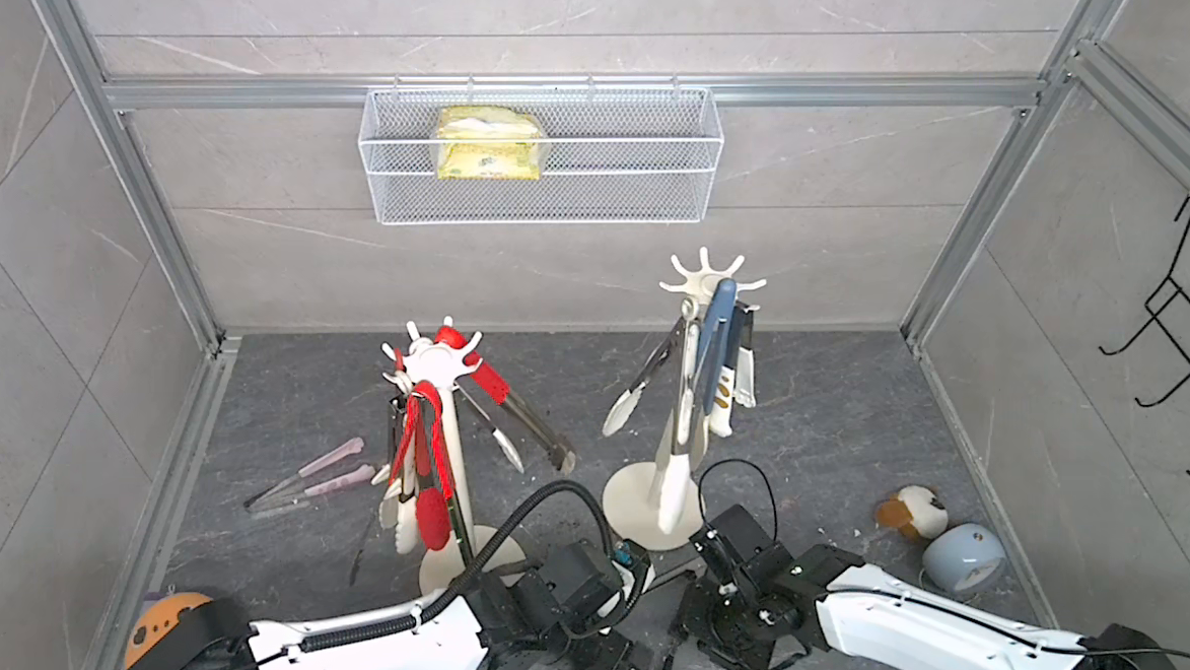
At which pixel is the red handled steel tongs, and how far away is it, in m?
(555, 450), 0.853 m
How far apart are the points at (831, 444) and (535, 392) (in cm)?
44.8
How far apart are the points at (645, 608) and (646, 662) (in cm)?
21.2
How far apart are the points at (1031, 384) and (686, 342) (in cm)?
62.2
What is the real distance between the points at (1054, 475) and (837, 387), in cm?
30.5
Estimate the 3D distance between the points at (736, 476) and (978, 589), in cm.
32.2
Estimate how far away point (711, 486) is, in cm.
104.4
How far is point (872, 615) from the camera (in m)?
0.568
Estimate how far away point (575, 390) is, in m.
1.160
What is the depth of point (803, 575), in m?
0.636
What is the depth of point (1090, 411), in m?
0.912
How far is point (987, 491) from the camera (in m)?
1.095
